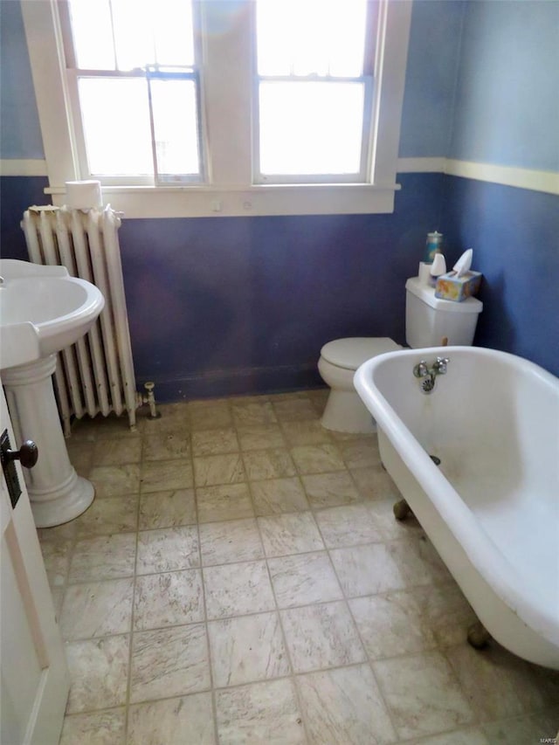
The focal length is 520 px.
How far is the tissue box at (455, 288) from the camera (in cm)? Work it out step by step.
Edges: (435, 286), (480, 286)
Physical size ≈ 20.2 cm
Size in pixels = 480 - 435 = 45 px
Depth = focal length · physical size / size in pixels = 520 · 20.2 / 45 = 233.4 cm
